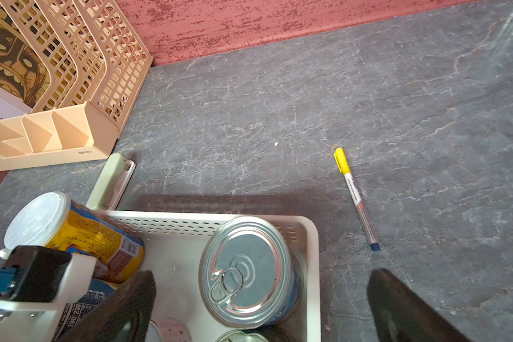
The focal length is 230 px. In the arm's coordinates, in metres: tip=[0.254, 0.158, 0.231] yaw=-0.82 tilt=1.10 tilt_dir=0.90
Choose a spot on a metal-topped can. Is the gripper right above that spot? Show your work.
Metal-topped can: pixel (251, 282)
Going straight down, the gripper lands at: (310, 312)
Error right in the image ≈ -0.038 m
Error up in the image ≈ 0.016 m
Image right, in the arm's axes = (cos(yaw), sin(yaw)) = (cos(-0.82), sin(-0.82)) = (0.682, -0.731)
Image up, in the arm's axes = (-sin(yaw), cos(yaw)) = (0.731, 0.682)
Move = error right × image right + error up × image up = -0.038 × (0.682, -0.731) + 0.016 × (0.731, 0.682) = (-0.014, 0.039) m
Target = tip + move = (0.254, 0.158) + (-0.014, 0.039) = (0.240, 0.197) m
Distance to move = √((-0.014)² + 0.039²) = 0.041 m
Lined up (within 0.02 m)? 0.041 ≥ 0.02, so no
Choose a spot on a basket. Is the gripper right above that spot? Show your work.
Basket: pixel (182, 246)
Going straight down, the gripper lands at: (310, 312)
Error right in the image ≈ -0.179 m
Error up in the image ≈ 0.078 m
Image right, in the arm's axes = (cos(yaw), sin(yaw)) = (cos(-0.82), sin(-0.82)) = (0.682, -0.731)
Image up, in the arm's axes = (-sin(yaw), cos(yaw)) = (0.731, 0.682)
Move = error right × image right + error up × image up = -0.179 × (0.682, -0.731) + 0.078 × (0.731, 0.682) = (-0.065, 0.184) m
Target = tip + move = (0.254, 0.158) + (-0.065, 0.184) = (0.189, 0.342) m
Distance to move = √((-0.065)² + 0.184²) = 0.195 m
Lined up (within 0.02 m)? 0.195 ≥ 0.02, so no
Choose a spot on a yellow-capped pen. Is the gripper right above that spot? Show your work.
Yellow-capped pen: pixel (340, 158)
Going straight down, the gripper lands at: (310, 312)
Error right in the image ≈ 0.067 m
Error up in the image ≈ 0.181 m
Image right, in the arm's axes = (cos(yaw), sin(yaw)) = (cos(-0.82), sin(-0.82)) = (0.682, -0.731)
Image up, in the arm's axes = (-sin(yaw), cos(yaw)) = (0.731, 0.682)
Move = error right × image right + error up × image up = 0.067 × (0.682, -0.731) + 0.181 × (0.731, 0.682) = (0.178, 0.074) m
Target = tip + move = (0.254, 0.158) + (0.178, 0.074) = (0.432, 0.232) m
Distance to move = √(0.178² + 0.074²) = 0.193 m
Lined up (within 0.02 m)? 0.193 ≥ 0.02, so no
